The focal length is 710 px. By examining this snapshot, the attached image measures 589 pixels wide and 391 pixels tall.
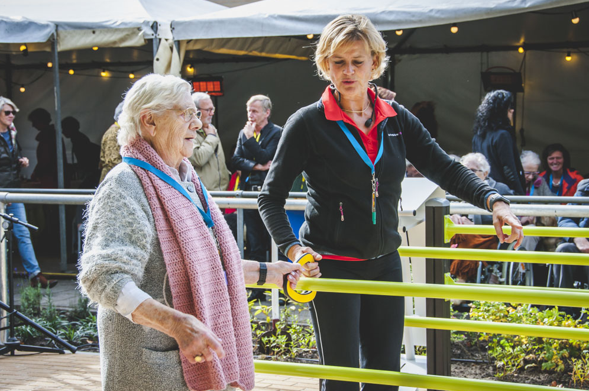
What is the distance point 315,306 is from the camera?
284cm

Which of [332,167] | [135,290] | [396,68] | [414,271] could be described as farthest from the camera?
[396,68]

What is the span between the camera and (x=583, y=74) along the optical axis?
965cm

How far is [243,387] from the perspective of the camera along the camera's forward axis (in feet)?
7.82

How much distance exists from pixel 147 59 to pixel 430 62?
4583mm

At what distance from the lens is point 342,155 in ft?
8.99

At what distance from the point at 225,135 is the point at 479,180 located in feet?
28.3

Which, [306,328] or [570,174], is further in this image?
[570,174]

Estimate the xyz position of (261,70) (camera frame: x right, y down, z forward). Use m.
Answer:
(-0.52, -1.98, 11.15)

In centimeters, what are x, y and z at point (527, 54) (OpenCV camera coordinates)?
(327, -198, 988)

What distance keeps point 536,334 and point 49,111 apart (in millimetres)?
10851

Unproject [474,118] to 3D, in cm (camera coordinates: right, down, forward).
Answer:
(255, -109, 999)

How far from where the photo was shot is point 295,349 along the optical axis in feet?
17.2

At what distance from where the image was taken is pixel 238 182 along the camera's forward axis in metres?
7.89

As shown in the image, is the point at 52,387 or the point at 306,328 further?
the point at 306,328

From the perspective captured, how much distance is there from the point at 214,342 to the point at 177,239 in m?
0.34

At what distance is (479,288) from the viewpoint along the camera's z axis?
2.49 meters

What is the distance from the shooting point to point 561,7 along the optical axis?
888 cm

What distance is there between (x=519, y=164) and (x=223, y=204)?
333 centimetres

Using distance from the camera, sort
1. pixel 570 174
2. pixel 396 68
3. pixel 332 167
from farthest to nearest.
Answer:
pixel 396 68 > pixel 570 174 > pixel 332 167

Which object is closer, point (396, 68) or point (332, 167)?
point (332, 167)

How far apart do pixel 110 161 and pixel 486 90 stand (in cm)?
537

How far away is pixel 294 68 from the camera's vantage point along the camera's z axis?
11.0 meters
